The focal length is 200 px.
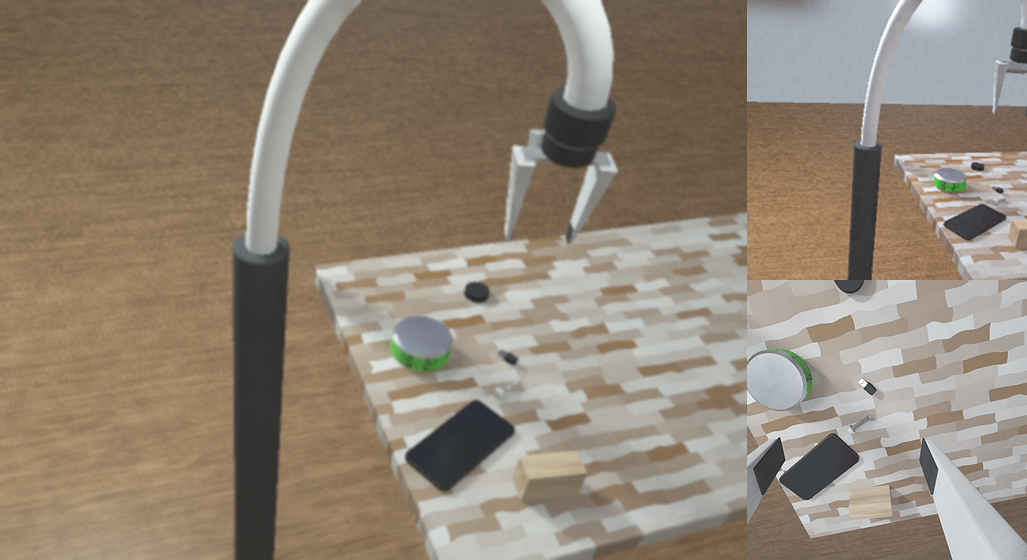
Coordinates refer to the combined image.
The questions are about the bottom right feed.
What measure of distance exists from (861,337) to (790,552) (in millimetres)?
2228

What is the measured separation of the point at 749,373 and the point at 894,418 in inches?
8.59

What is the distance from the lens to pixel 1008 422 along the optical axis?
34.5cm

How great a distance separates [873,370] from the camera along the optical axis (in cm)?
29.5

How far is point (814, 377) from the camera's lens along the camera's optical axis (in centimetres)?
29.3

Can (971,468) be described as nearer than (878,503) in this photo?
No

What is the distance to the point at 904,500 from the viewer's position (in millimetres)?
399

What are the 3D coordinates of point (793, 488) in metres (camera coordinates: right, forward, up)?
(-0.177, 0.361, -0.129)

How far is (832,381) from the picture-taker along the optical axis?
0.976ft

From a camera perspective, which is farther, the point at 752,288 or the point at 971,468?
the point at 971,468

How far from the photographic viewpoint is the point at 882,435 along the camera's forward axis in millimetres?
339

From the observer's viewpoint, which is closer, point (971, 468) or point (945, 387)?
point (945, 387)

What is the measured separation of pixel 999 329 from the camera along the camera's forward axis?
28.7cm

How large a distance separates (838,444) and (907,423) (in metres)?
0.121

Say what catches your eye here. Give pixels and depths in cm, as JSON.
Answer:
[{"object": "block", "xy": [870, 503], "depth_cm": 34.3}, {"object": "phone", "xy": [819, 467], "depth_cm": 34.6}, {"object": "bolt", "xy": [857, 425], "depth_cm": 31.7}, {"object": "can", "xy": [778, 379], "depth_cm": 25.7}, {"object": "plug", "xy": [868, 387], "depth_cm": 29.2}]

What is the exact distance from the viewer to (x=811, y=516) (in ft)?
1.317

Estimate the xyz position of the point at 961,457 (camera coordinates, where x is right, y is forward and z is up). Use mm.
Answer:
(135, 367, -69)

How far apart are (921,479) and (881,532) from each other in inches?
65.00
